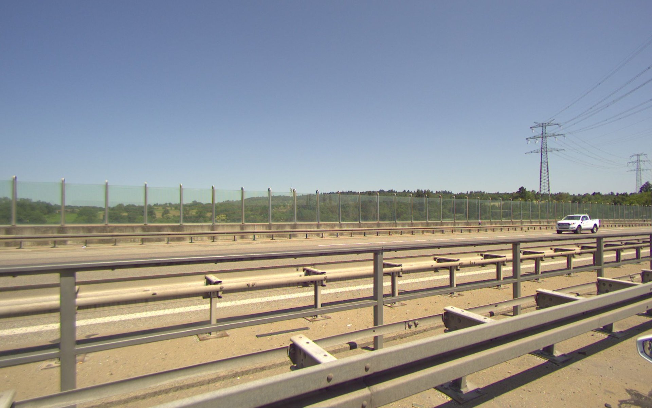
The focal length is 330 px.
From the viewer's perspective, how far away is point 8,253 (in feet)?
47.3

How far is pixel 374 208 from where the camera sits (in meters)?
29.7

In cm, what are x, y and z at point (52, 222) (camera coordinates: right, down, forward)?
(-1498, 86, 1815)

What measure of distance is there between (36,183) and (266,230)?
12.7 meters

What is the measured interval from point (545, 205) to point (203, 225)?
42568 mm

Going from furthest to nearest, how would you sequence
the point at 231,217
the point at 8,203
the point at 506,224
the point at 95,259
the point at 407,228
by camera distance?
the point at 506,224 > the point at 407,228 > the point at 231,217 > the point at 8,203 > the point at 95,259

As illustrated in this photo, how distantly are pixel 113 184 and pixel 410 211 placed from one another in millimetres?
23530

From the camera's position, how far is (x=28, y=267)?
10108 millimetres

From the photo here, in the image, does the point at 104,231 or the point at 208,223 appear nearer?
the point at 104,231

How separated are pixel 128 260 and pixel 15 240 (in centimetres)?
1103

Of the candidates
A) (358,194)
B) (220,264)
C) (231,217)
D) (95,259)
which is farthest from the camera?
(358,194)

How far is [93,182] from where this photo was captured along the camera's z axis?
1908cm

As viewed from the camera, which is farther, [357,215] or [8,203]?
[357,215]

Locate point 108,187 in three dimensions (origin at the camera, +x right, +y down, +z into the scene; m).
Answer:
(-12.82, -1.09, 19.48)

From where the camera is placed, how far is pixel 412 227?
31131 mm

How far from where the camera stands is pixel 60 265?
10.3 m

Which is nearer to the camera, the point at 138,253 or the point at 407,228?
the point at 138,253

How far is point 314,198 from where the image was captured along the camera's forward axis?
86.9ft

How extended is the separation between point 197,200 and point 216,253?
9485 mm

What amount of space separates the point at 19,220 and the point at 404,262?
2093 cm

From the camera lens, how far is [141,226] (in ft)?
66.2

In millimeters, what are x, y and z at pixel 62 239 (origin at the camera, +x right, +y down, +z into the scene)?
(-14512, 1709, 18245)

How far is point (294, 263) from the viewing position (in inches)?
409
